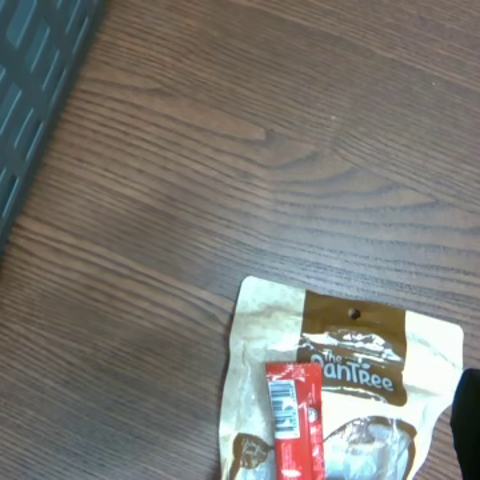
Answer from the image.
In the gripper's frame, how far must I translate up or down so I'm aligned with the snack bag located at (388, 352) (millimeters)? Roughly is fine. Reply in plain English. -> The up/down move of the end effector in its own frame that lines it up with the snack bag located at (388, 352) is 114 mm down.
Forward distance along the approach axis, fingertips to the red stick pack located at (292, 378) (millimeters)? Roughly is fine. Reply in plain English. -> Ignoring sideways offset, the red stick pack located at (292, 378) is ahead of the fingertips along the tool axis by 127 mm.
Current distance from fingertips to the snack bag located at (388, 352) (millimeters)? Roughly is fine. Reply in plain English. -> Right now, the snack bag located at (388, 352) is 216 mm from the gripper tips.
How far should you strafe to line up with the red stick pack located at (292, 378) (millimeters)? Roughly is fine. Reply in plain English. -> To line the gripper up with the red stick pack located at (292, 378), it needs to move 46 mm right.
